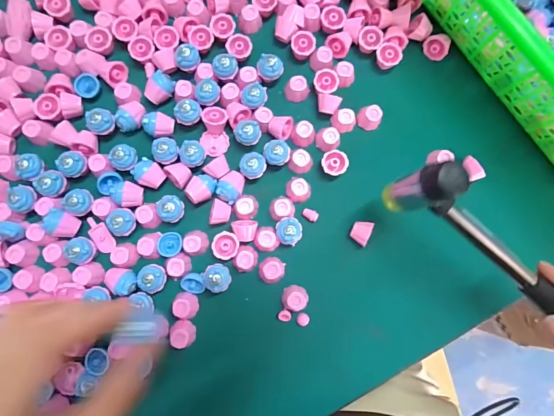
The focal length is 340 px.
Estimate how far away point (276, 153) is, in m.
0.265
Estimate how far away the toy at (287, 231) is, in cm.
26.9
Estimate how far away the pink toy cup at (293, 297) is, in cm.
26.8
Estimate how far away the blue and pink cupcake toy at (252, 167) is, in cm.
27.3
